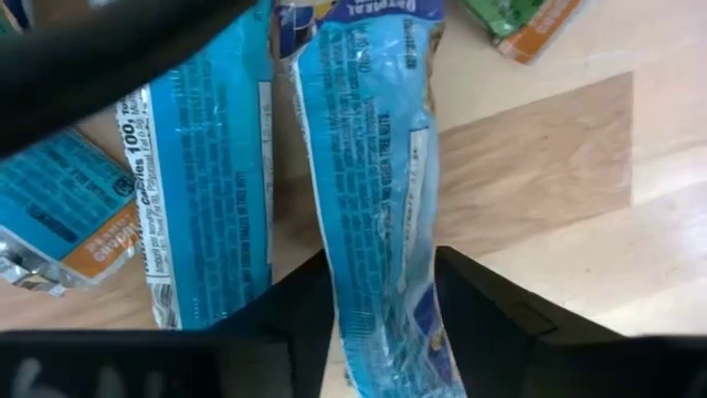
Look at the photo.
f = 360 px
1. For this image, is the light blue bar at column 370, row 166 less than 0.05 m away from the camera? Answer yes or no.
no
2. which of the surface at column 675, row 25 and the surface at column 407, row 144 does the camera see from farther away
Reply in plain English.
Of the surface at column 675, row 25 and the surface at column 407, row 144, the one farther from the camera is the surface at column 675, row 25.
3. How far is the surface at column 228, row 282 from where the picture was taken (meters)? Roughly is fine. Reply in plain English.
In camera coordinates, the surface at column 228, row 282 has a depth of 0.09 m.
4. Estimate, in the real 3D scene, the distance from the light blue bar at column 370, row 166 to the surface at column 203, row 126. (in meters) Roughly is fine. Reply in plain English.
Measured point to point, the light blue bar at column 370, row 166 and the surface at column 203, row 126 are 0.04 m apart.
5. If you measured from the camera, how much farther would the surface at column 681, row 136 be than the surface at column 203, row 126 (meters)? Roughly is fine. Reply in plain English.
The camera's distance to the surface at column 681, row 136 is greater than its distance to the surface at column 203, row 126 by 0.04 m.
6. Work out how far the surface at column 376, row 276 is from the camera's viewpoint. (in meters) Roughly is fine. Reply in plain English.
The surface at column 376, row 276 is at a depth of 0.09 m.
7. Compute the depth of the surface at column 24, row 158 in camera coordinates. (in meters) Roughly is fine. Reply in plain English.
Seen from the camera, the surface at column 24, row 158 lies at a depth of 0.07 m.
